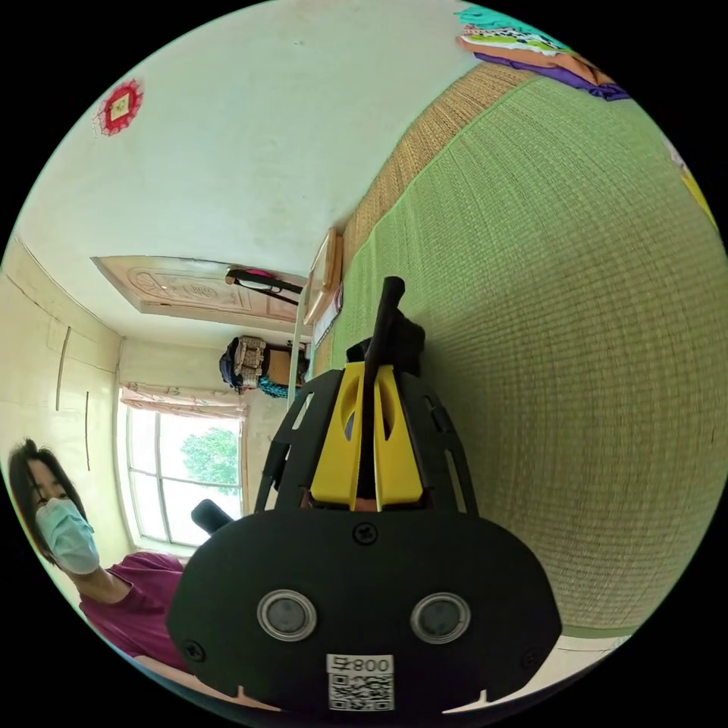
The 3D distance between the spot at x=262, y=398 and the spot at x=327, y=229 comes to 260cm.
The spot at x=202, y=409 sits 237cm from the camera.
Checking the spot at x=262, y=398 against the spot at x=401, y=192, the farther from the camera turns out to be the spot at x=262, y=398.
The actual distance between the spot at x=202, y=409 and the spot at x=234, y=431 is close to 56cm.
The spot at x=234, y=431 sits 268cm from the camera.
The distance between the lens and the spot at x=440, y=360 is 29cm.
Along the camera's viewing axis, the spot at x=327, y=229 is 83cm out.
